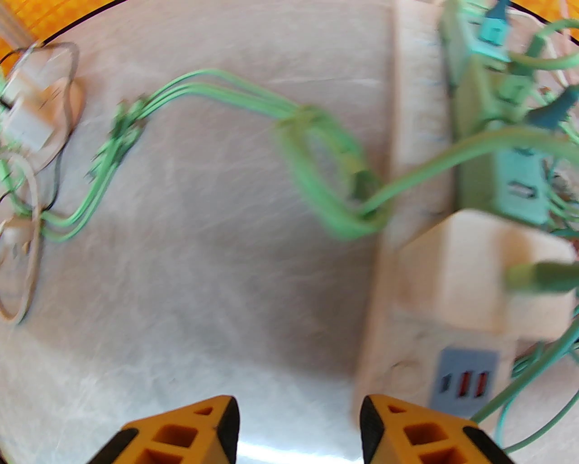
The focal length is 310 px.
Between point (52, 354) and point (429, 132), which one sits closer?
point (429, 132)

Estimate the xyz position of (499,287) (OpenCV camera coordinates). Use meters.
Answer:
(0.062, 0.012, 0.073)

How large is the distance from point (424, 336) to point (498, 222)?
7.0 centimetres

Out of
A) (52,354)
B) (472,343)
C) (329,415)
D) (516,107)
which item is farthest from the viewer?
(52,354)

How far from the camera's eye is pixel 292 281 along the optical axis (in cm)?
16.7

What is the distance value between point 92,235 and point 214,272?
10.8 cm

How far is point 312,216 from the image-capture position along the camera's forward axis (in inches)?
6.81

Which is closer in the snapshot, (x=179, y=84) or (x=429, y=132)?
(x=429, y=132)

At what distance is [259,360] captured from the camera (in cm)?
15.9

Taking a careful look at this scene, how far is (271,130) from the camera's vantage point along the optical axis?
7.43 inches

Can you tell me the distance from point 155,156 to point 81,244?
89 mm

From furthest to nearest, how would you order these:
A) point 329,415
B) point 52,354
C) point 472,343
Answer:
1. point 52,354
2. point 329,415
3. point 472,343

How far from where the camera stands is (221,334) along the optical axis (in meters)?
0.164

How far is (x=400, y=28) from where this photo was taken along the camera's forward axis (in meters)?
0.176

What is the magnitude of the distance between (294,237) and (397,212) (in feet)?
0.194

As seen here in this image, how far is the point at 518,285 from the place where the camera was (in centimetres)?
6.8

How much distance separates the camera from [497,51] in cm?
10.8

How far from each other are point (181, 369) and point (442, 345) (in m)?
0.144

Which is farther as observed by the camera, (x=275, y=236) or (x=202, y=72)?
(x=202, y=72)

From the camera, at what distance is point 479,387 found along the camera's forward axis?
0.116m

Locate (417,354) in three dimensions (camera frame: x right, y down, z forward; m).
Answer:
(0.058, 0.049, 0.125)

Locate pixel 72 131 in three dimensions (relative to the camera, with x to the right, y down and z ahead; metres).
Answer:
(-0.215, -0.115, 0.217)

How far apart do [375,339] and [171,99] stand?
0.222m
